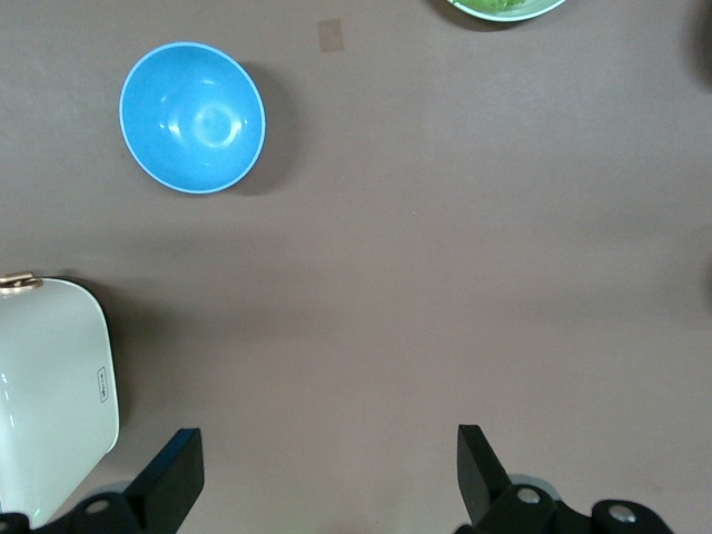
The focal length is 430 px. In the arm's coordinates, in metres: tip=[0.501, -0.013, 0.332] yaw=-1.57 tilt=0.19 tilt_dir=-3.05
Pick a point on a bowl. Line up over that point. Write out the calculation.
Bowl: at (191, 110)
Going straight down, the gripper lands at: (344, 245)
Offset right in the image ≈ -0.153 m
Offset up in the image ≈ 0.147 m
Image right, in the arm's axes = (cos(yaw), sin(yaw)) = (cos(-1.57), sin(-1.57)) = (0.001, -1.000)
Image up, in the arm's axes = (-sin(yaw), cos(yaw)) = (1.000, 0.001)
Move = offset right × image right + offset up × image up = -0.153 × (0.001, -1.000) + 0.147 × (1.000, 0.001) = (0.147, 0.153) m
New position = tip + move = (0.501, -0.013) + (0.147, 0.153) = (0.648, 0.140) m
Distance to move = √(0.147² + 0.153²) = 0.212 m
Already lined up (within 0.02 m)? 0.212 ≥ 0.02, so no
